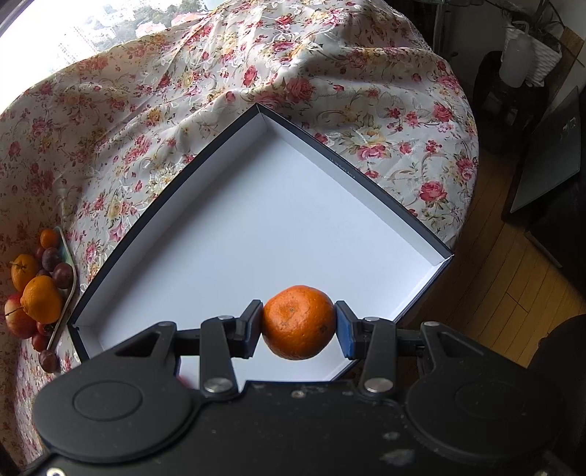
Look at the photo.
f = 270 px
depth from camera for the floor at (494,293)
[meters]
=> 0.527 meters.
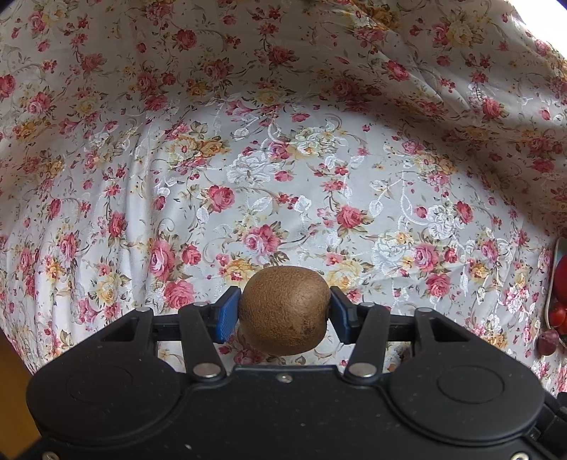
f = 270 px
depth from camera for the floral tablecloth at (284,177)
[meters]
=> 0.232 meters.
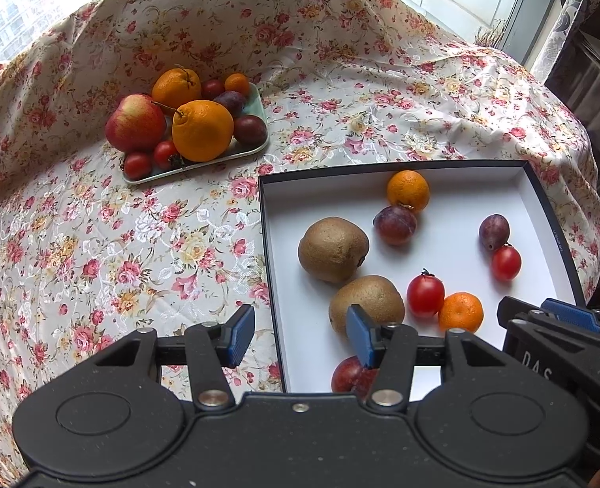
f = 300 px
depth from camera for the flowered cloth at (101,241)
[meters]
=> 0.272 meters.
